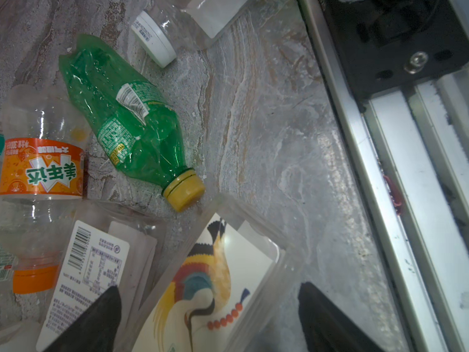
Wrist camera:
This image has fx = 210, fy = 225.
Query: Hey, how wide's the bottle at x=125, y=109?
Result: 0.064 metres
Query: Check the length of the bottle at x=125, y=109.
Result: 0.162 metres
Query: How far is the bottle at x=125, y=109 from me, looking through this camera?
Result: 0.165 metres
